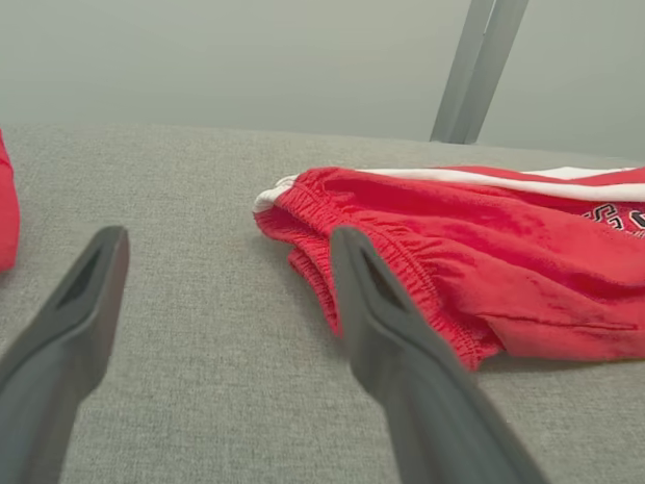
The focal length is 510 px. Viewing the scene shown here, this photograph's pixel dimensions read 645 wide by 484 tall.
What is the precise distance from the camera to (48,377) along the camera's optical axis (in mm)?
66

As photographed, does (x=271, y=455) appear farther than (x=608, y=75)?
No

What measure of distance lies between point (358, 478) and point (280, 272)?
4.50 inches

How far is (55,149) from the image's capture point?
0.37m

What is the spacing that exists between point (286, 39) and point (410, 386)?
687 mm

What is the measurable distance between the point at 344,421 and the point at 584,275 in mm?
136

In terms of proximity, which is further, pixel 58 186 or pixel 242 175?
pixel 242 175

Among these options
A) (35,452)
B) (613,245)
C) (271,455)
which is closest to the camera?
(35,452)

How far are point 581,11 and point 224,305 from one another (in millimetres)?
712

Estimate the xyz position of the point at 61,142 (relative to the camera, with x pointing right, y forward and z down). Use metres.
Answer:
(-0.213, 0.383, -0.083)

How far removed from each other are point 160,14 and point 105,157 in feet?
1.21

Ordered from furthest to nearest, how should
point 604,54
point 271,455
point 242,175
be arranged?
point 604,54, point 242,175, point 271,455

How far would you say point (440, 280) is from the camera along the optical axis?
0.24 meters

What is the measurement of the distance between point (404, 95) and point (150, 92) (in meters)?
0.37

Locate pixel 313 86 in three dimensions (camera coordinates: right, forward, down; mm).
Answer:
(-12, 739, -224)

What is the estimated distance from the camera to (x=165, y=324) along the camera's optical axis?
0.24 m

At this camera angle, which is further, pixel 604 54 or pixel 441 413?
pixel 604 54

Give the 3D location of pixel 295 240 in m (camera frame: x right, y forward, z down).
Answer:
(-0.013, 0.259, -0.001)

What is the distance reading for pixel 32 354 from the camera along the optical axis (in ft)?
0.22

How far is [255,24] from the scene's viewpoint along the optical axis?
2.206 feet

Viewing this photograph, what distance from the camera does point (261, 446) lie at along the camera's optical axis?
0.672 feet

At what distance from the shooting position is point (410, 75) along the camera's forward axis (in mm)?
755

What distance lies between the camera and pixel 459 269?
0.24 meters
